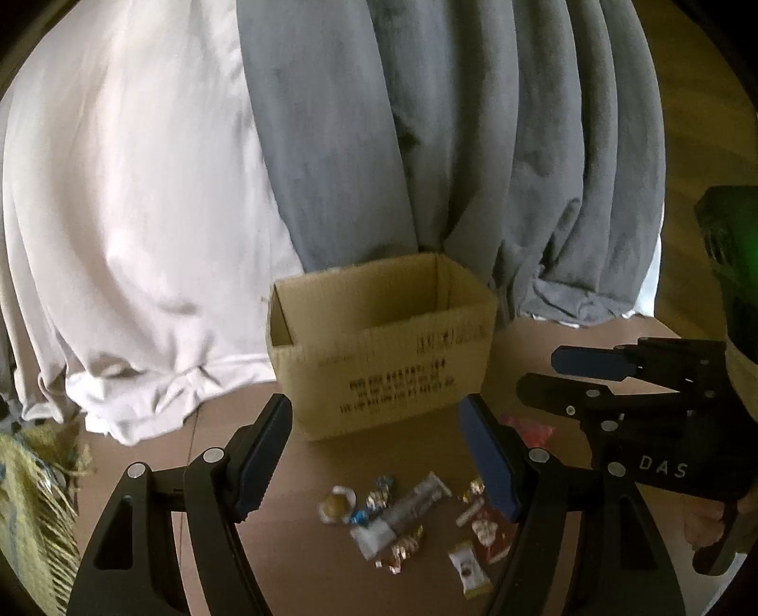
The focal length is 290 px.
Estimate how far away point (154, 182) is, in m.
0.204
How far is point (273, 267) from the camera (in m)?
0.339
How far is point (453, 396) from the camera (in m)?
0.341
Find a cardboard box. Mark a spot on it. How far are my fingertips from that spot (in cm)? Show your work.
Where the fingertips would meet: at (375, 397), depth ≈ 13.1 cm
Cardboard box: at (374, 343), depth ≈ 26.1 cm
Ahead = object depth - fingertip depth = 26.1 - 13.1 = 13.0 cm
Right of the fingertips ≈ -0.1 cm
Down from the fingertips ≈ -1.6 cm
Total distance = √(ahead² + right² + down²) = √(13.0² + (-0.1)² + (-1.6)²) = 13.1 cm
